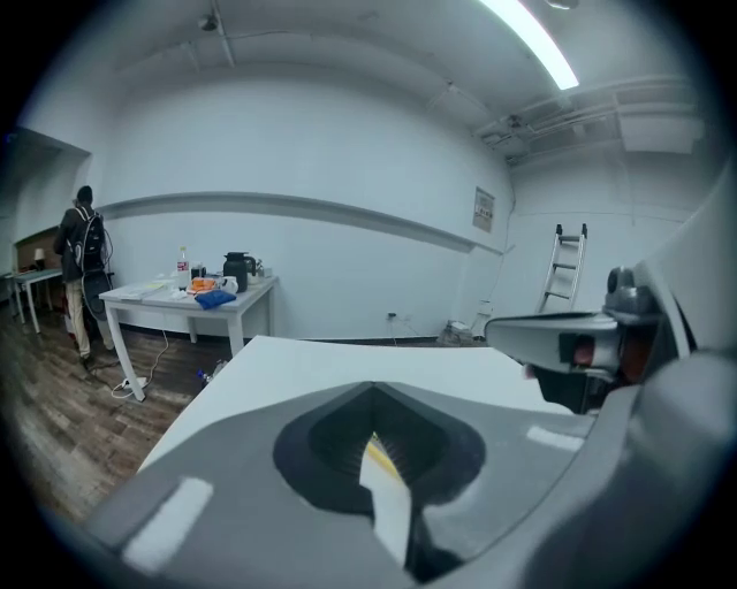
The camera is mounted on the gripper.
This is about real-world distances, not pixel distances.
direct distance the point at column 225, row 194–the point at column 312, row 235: 0.9 m
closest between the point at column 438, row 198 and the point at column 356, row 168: The point at column 356, row 168
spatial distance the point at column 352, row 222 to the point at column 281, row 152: 1.0 m
